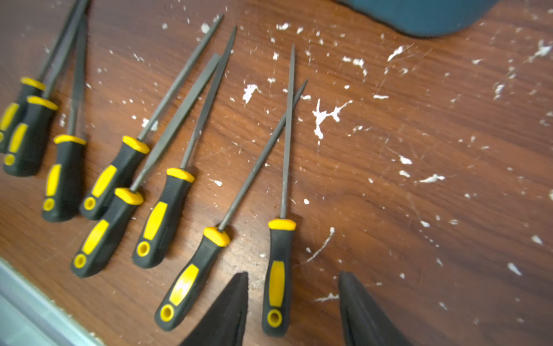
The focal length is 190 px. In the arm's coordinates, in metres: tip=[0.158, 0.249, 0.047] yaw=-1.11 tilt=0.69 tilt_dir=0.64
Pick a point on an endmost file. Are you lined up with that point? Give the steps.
Endmost file: pixel (277, 279)
Where the gripper would land, going straight down: (297, 269)
Offset right in the image ≈ -0.010 m
Offset up in the image ≈ -0.003 m
Image right, in the arm's axes = (cos(yaw), sin(yaw)) = (cos(-1.11), sin(-1.11)) = (0.445, -0.896)
Image up, in the arm's axes = (-sin(yaw), cos(yaw)) = (0.896, 0.445)
Move = offset right * image right + offset up * image up = -0.010 * (0.445, -0.896) + (-0.003) * (0.896, 0.445) = (-0.007, 0.008) m
Target = tip + move = (0.158, 0.249) + (-0.007, 0.008) = (0.151, 0.257) m
Distance to move = sqrt((-0.007)^2 + 0.008^2) = 0.011 m
Lined up (within 0.02 m)? 0.011 < 0.02, so yes
